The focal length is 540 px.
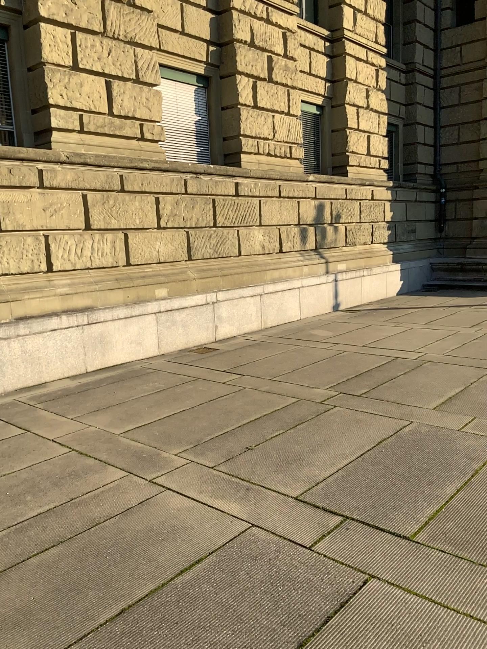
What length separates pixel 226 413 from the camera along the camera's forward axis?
5.00 m

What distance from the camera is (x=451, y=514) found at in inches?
113

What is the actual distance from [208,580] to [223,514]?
619 millimetres

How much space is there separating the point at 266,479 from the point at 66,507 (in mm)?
1284

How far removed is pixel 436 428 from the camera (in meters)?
4.31

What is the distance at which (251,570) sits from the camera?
261 cm

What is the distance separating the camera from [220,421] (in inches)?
189

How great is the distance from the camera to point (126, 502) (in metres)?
3.37

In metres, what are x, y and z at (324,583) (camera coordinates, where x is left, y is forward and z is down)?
(-0.38, 2.48, 1.23)

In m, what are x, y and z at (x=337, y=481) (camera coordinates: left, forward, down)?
(-0.62, 3.51, 1.07)

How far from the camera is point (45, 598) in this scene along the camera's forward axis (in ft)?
8.16

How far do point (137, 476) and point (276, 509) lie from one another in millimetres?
1082

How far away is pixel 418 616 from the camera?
2.18 metres

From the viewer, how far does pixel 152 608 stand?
7.81ft

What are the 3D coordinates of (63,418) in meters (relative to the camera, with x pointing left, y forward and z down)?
(1.64, 4.94, 0.93)

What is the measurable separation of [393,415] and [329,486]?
1.45 metres
